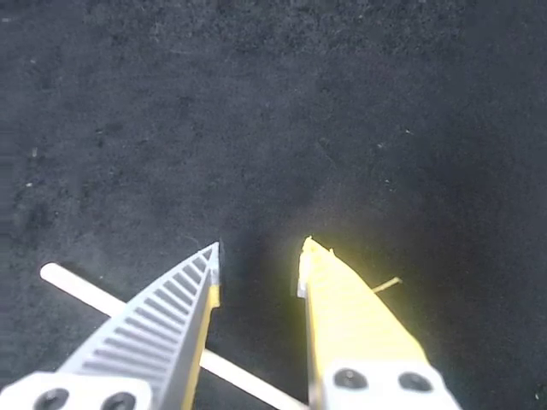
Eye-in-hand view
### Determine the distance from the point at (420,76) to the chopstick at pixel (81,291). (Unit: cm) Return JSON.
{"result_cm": 15.7}

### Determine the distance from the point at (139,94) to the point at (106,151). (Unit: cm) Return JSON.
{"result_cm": 2.5}

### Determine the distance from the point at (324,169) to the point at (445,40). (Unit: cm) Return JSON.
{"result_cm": 7.3}

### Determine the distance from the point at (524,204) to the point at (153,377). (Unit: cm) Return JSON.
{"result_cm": 16.1}

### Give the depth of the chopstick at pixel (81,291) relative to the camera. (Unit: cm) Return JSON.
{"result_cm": 14.6}

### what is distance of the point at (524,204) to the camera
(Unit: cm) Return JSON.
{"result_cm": 16.5}

